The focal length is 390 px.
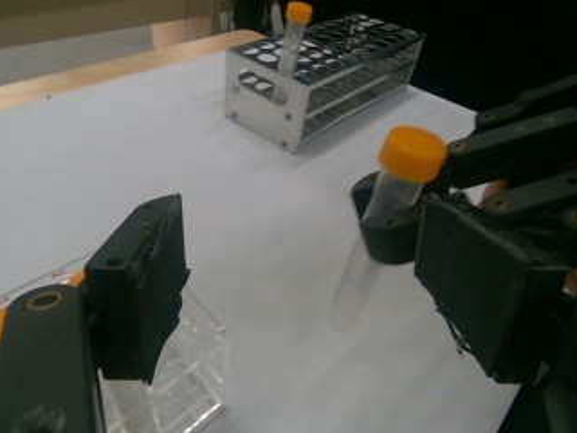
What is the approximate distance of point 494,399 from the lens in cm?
23.5

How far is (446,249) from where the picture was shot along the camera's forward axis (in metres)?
0.09

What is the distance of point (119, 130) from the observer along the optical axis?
38.6 centimetres

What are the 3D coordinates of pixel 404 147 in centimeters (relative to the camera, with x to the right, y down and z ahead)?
(3.9, -2.4, 13.6)

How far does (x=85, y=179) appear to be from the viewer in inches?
12.86

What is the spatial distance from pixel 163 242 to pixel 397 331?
21.4 centimetres

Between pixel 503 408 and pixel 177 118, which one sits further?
pixel 177 118

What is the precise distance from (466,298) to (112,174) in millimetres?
323

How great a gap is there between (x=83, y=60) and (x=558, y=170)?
2.38 m

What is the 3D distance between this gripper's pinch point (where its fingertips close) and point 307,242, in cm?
19.7

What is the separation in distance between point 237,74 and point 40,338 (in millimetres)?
370

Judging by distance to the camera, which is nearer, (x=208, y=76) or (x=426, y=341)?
(x=426, y=341)

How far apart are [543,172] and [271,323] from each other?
0.17 m

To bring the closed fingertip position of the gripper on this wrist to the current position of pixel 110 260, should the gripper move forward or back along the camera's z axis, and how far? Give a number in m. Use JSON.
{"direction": "back", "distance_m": 0.043}

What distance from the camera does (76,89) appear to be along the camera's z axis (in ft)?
1.56

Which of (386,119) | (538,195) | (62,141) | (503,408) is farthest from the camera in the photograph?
(386,119)

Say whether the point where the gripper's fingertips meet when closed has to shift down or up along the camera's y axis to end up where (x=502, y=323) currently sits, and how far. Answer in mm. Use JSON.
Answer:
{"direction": "down", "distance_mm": 17}

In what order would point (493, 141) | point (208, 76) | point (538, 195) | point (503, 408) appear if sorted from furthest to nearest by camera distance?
point (208, 76) > point (503, 408) > point (493, 141) > point (538, 195)

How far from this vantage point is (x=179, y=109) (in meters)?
0.43

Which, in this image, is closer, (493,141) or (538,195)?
(538,195)

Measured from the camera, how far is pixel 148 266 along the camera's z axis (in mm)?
75

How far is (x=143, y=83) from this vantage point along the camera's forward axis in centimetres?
46.5

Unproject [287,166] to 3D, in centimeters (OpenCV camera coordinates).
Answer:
(-0.2, -4.8, 37.8)

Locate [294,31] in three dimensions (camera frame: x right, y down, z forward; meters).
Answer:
(0.005, -0.161, 0.342)

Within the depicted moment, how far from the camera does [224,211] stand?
0.32 m

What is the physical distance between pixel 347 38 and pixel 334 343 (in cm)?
34.8

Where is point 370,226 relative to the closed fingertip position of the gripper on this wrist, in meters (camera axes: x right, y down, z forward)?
(0.029, 0.002, 0.040)
